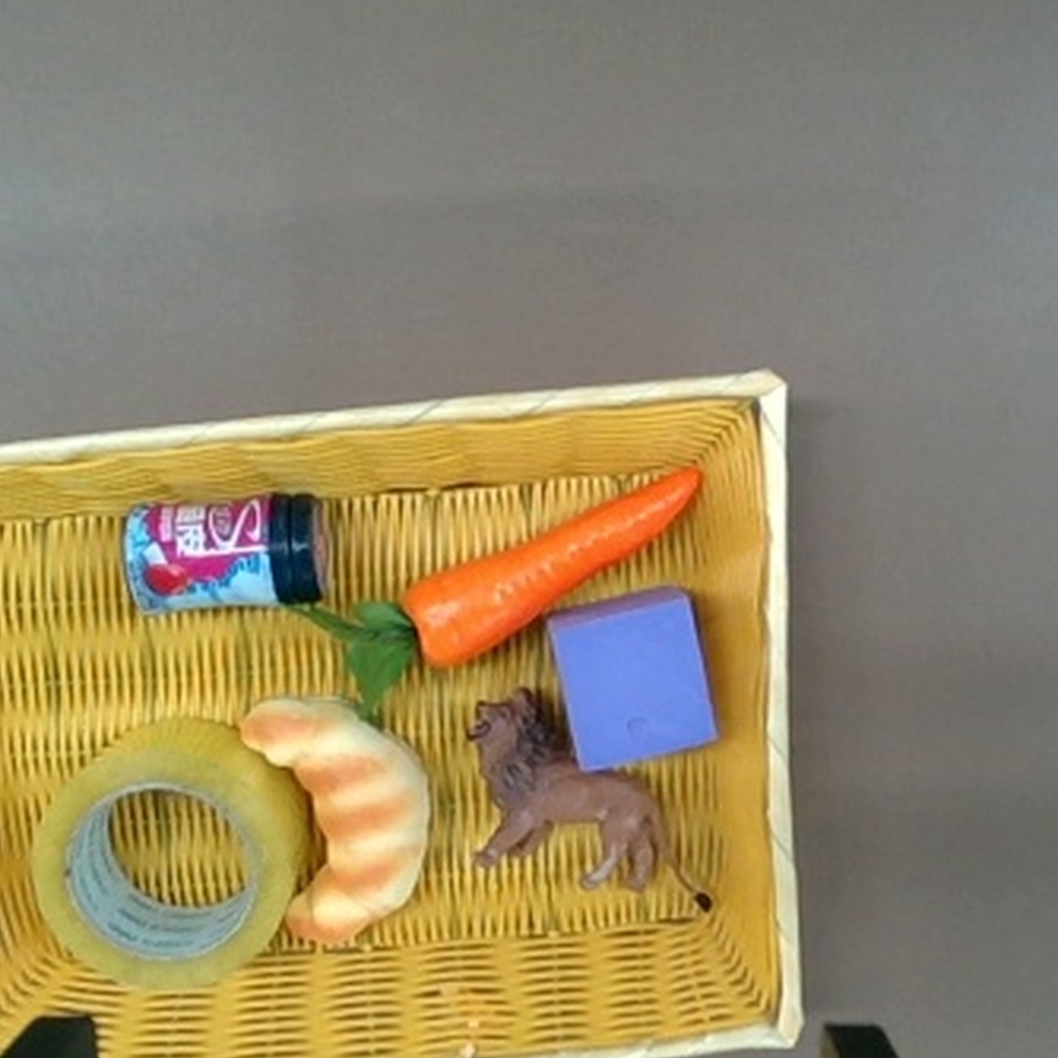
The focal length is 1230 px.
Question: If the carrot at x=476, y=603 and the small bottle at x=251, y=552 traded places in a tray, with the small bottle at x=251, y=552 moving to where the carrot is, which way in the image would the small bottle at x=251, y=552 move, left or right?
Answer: right

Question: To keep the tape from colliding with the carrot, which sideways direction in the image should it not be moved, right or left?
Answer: right

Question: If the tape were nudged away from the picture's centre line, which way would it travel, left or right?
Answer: left

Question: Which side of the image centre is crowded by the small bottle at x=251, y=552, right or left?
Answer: left

